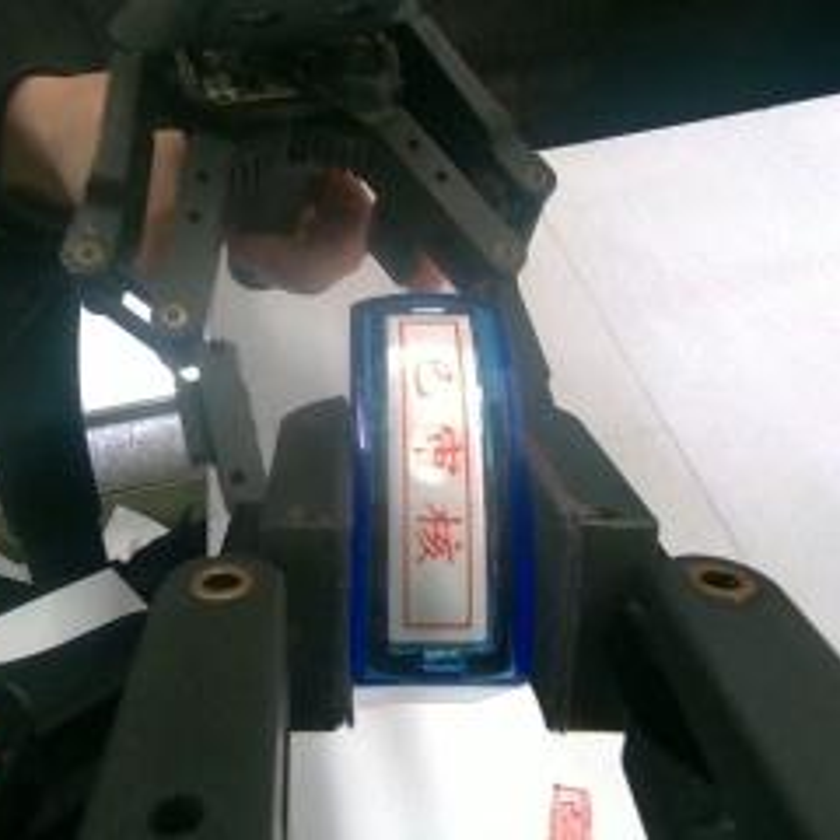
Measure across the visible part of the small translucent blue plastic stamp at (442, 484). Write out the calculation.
Actual span ≈ 4.7 cm
Endpoints: (442, 295), (442, 680)
Span in the image = 680 − 295 = 385 px
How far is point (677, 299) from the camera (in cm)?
37.9
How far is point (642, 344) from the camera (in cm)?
36.0
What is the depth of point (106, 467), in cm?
130.7
